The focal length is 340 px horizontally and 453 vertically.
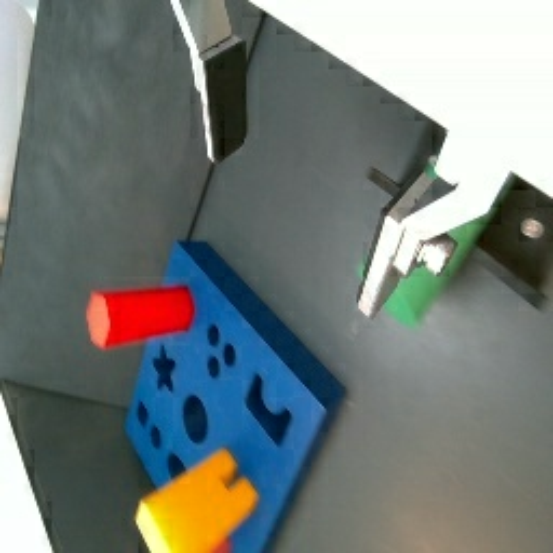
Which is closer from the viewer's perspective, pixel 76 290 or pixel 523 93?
pixel 523 93

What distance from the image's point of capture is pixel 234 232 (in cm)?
41.3

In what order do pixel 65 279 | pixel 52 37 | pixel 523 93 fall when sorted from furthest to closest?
pixel 65 279
pixel 52 37
pixel 523 93

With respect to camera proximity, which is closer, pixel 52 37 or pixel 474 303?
pixel 474 303

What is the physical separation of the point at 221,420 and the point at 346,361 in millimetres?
143

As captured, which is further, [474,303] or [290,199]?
[290,199]

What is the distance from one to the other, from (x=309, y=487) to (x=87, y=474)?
0.31 metres

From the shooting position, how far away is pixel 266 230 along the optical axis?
386mm

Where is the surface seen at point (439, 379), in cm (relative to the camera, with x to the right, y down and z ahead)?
(14.4, 6.4, 28.6)

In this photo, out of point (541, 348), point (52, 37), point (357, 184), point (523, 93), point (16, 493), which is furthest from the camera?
point (16, 493)

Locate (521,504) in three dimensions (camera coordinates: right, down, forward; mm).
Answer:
(192, 129, 256)

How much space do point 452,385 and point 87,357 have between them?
475 millimetres

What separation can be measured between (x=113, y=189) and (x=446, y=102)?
0.42 m

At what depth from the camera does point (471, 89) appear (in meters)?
0.06

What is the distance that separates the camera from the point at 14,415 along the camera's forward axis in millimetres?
474

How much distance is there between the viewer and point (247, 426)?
0.35m

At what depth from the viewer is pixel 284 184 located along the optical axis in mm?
370

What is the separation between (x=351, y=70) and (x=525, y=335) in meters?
0.23

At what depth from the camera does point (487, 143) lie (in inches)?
2.58

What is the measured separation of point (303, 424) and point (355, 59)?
10.51 inches

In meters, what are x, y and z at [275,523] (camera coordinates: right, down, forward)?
(0.005, 0.186, 0.341)

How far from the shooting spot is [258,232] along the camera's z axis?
0.39 metres

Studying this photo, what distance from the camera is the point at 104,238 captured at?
437mm
